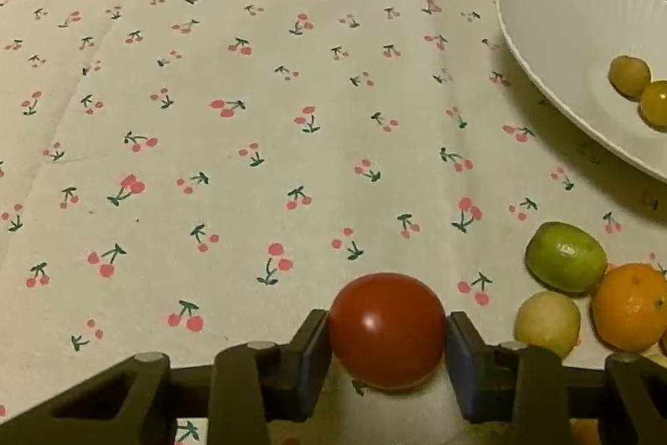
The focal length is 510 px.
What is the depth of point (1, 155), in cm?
20.1
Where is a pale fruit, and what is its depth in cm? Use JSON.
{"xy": [546, 324], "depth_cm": 18.3}
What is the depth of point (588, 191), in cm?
25.0
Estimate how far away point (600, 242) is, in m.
0.234
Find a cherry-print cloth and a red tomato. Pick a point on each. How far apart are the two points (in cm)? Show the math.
Cherry-print cloth: at (120, 124), depth: about 22.7 cm
Red tomato: at (386, 330), depth: about 14.4 cm
Gap in the image plane: about 15.1 cm
Depth gap = 22.7 - 14.4 = 8.3 cm
Distance = sqrt(gap in the image plane^2 + depth gap^2) = sqrt(15.1^2 + 8.3^2) = 17.2 cm
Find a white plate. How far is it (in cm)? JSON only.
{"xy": [561, 34], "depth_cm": 30.6}
